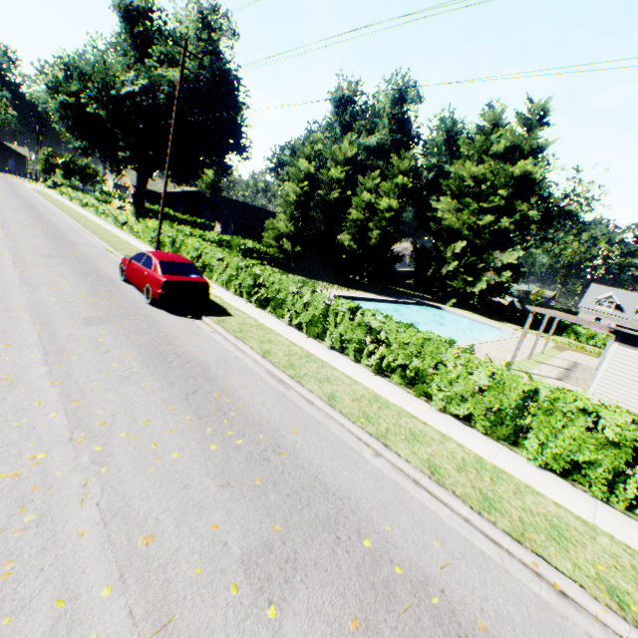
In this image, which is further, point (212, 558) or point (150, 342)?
point (150, 342)

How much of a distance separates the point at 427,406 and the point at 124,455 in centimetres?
708

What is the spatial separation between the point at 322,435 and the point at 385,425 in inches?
63.4

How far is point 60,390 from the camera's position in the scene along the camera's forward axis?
5.53 meters

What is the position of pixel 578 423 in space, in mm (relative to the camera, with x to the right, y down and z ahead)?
(5415, 2172, 6652)

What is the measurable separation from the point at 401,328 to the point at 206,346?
5.78 metres

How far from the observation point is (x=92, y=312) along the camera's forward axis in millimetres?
9125

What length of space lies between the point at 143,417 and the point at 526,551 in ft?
20.6

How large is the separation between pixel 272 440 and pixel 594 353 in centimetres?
3841

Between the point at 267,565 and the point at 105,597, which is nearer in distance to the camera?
the point at 105,597

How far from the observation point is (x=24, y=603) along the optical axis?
2.74 m

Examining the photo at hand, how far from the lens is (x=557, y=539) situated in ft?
16.5

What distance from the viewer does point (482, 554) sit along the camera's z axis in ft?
14.8

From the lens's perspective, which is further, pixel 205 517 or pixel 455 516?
pixel 455 516

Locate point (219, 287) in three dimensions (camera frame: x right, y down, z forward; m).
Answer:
(-5.01, -1.59, 16.11)

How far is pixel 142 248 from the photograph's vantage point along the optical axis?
70.0 ft

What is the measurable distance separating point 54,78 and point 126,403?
145 ft

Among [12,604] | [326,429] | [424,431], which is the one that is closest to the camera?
[12,604]

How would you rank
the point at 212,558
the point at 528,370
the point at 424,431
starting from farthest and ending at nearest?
the point at 528,370 → the point at 424,431 → the point at 212,558

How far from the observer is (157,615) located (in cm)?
289

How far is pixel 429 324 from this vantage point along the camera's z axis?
35688 mm

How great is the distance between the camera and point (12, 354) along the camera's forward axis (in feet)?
20.3

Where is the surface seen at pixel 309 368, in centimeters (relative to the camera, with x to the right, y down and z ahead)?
(-27, 140, 907)
